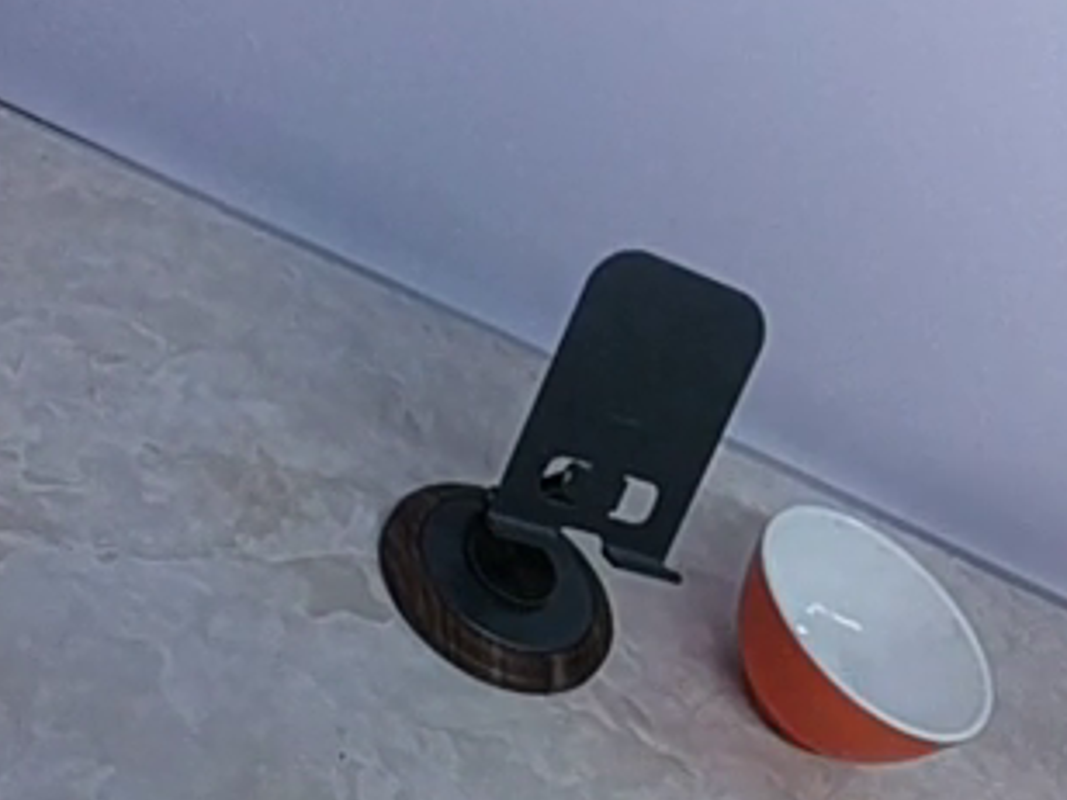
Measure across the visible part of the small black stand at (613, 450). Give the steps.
Physical span ~ 15.3 cm
Edge pixels: (444, 652), (745, 294)
Span in the image = sqrt((745 - 444)**2 + (652 - 294)**2) = 468 px
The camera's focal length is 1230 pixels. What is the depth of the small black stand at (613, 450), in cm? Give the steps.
Distance = focal length * physical span / span in the image = 1230 * 15.3 / 468 = 40.2 cm
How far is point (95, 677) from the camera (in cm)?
31.7
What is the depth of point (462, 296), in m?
0.603
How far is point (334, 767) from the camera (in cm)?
34.3
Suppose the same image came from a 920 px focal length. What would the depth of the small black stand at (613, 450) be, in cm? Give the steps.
Distance = focal length * physical span / span in the image = 920 * 15.3 / 468 = 30.1 cm
